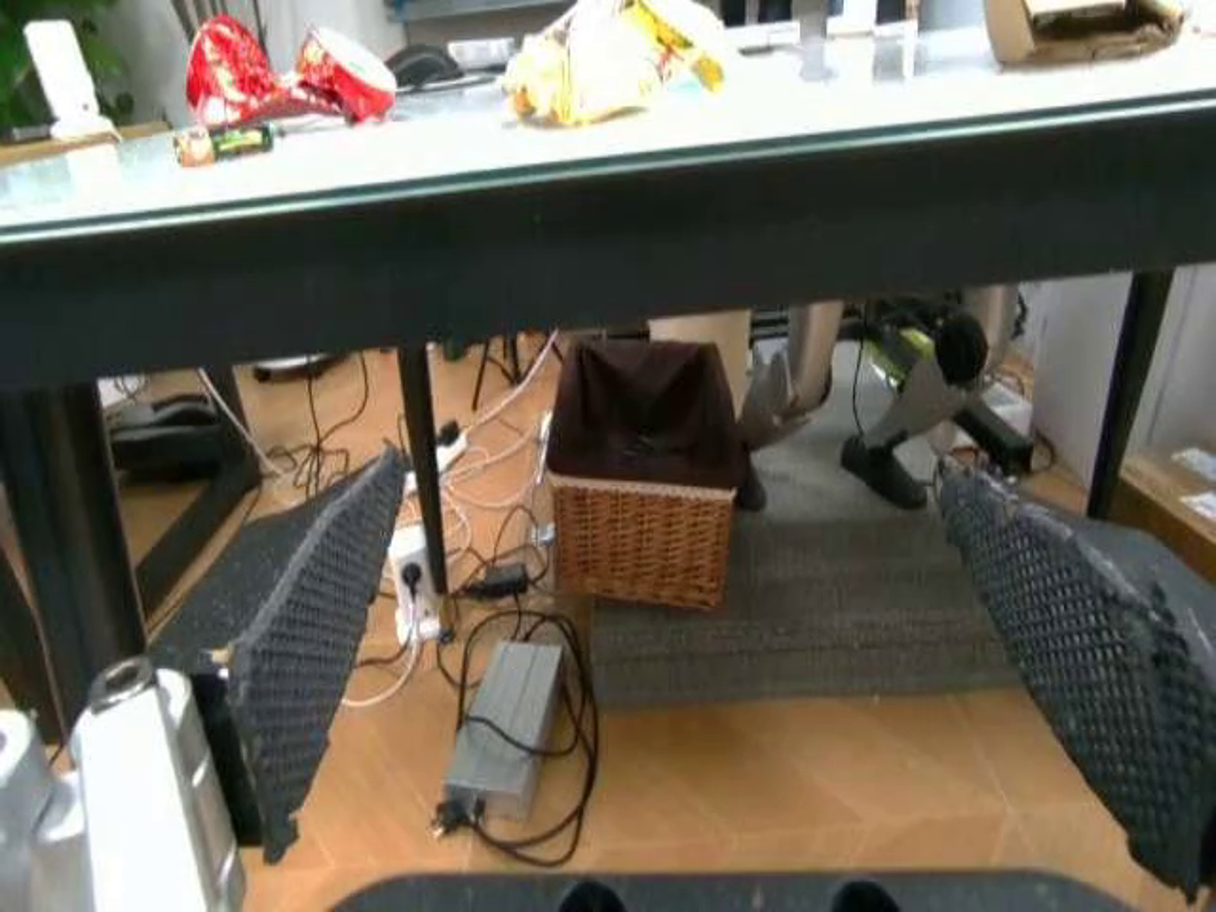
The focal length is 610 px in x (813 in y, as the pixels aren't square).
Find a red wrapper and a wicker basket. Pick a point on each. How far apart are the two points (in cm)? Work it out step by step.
Red wrapper: at (232, 73), depth ≈ 37.9 cm
Wicker basket: at (646, 494), depth ≈ 99.8 cm
Gap across the image ≈ 37.9 cm
Depth gap = 99.8 − 37.9 = 61.9 cm
Straight-line distance = √(gap across the image² + depth gap²) = √(37.9² + 61.9²) = 72.6 cm
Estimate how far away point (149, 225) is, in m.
0.201
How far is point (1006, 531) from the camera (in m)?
0.102
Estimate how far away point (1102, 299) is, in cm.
140.2
